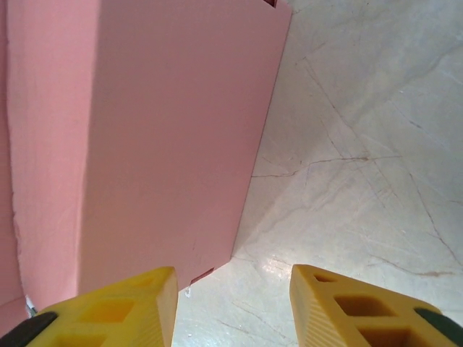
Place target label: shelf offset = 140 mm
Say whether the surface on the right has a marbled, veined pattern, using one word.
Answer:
Yes
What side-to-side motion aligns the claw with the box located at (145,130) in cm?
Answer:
3.0 cm to the left
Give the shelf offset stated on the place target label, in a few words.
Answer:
140 mm
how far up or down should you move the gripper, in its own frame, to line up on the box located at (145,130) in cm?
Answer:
4.4 cm up
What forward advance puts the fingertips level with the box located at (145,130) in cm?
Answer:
~2.4 cm
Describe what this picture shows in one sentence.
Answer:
A pink cardboard box sits on a pale marbled surface, with the two yellow fingers of a gripper visible at the bottom edge.
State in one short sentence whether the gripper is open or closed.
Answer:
The gripper is open.
